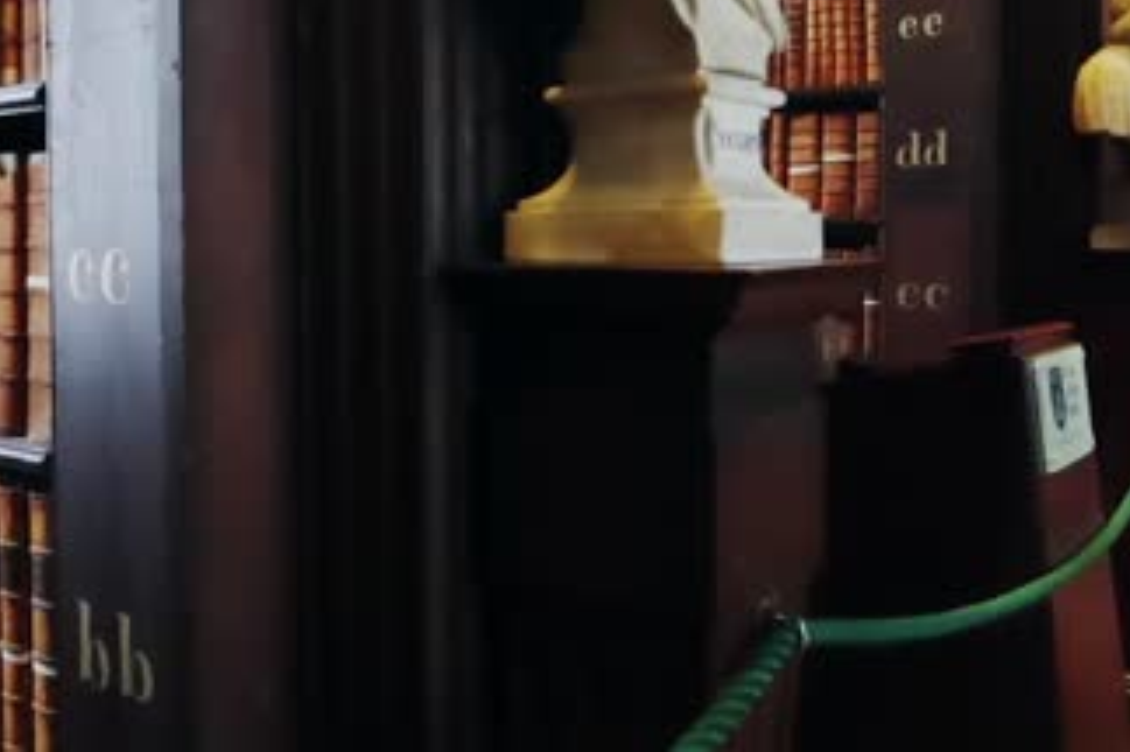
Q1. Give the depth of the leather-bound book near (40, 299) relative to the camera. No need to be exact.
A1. ~78 in

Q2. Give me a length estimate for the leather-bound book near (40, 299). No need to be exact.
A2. ~12 in

